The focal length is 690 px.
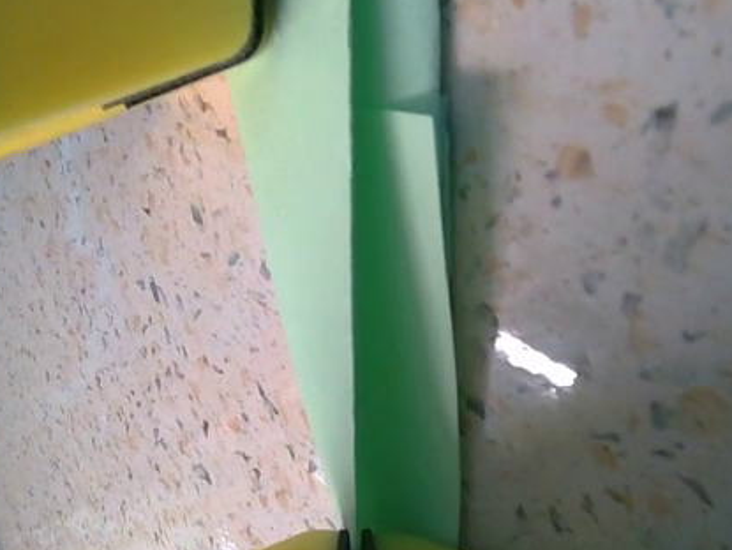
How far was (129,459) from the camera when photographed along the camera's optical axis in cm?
17.0

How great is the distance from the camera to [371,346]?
0.085m

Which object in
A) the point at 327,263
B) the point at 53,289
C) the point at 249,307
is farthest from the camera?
the point at 53,289

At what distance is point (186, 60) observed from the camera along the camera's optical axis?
0.079 m

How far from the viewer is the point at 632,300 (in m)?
0.063

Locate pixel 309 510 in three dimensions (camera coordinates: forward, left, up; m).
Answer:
(0.110, 0.009, -0.038)

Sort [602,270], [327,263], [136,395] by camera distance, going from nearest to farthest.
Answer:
[602,270] < [327,263] < [136,395]

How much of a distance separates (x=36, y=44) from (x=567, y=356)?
0.061 metres

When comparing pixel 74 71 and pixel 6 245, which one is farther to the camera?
pixel 6 245

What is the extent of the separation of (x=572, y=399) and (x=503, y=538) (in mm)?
21

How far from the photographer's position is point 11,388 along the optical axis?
0.252 m

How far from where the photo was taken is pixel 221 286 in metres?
0.118

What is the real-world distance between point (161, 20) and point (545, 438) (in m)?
0.061

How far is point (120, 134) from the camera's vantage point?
5.38 inches

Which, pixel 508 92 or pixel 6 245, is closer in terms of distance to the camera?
pixel 508 92

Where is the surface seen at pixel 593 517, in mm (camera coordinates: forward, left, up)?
(70, -23, -25)

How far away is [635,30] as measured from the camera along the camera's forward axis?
58mm

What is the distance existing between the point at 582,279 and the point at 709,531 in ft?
0.082

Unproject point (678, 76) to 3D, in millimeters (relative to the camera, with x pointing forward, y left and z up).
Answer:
(56, -25, 16)

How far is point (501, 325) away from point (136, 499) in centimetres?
13.2

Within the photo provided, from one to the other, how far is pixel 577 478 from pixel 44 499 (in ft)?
0.776

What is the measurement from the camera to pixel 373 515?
0.089m
